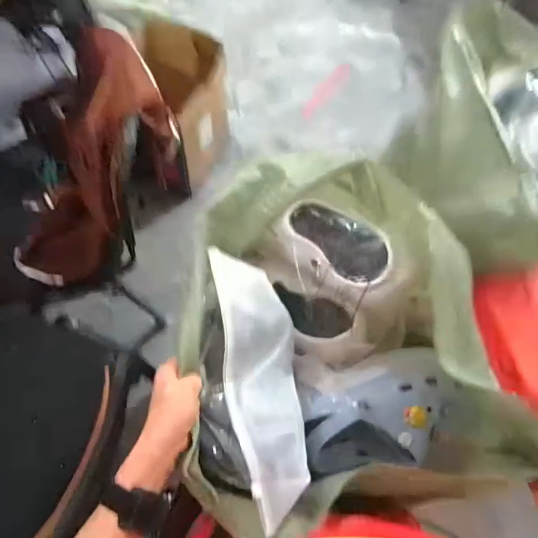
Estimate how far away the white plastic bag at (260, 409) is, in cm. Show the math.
Endpoints: (235, 257), (269, 537)
Actual size ≈ 30.2 cm
Size in the image = sqrt((269 - 235)^2 + (537 - 257)^2) = 282 px
Focal length ≈ 410 px
Distance = focal length * actual size / size in the image = 410 * 30.2 / 282 = 43.9 cm
